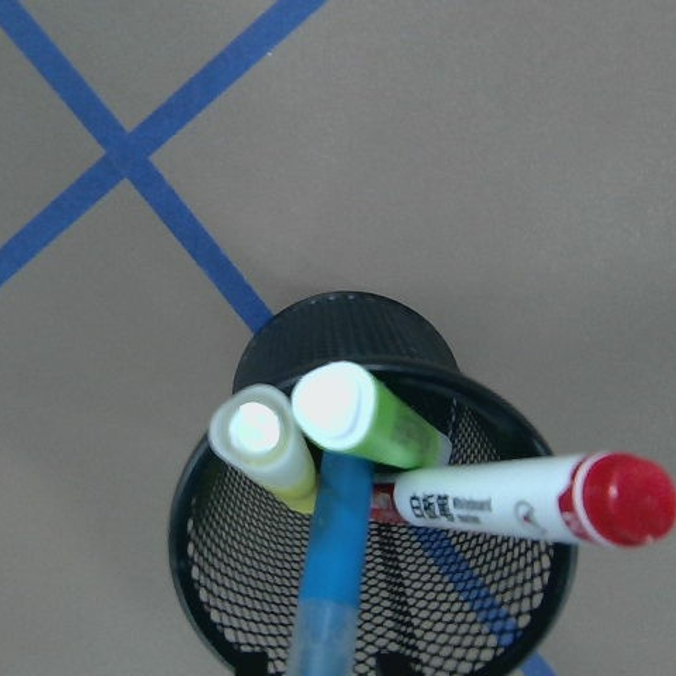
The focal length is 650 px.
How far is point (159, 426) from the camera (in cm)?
24.2
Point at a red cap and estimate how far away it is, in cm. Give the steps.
Position in the image: (628, 493)
Endpoints: (615, 544), (643, 460)
Span in pixels = √((643 - 615)² + (544 - 460)²) = 89 px
True span ≈ 1.2 cm
Distance from the camera = focal length × true span / span in pixels = 650 × 1.2 / 89 = 8.8 cm
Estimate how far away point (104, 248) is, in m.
0.227
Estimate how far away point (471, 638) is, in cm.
16.3
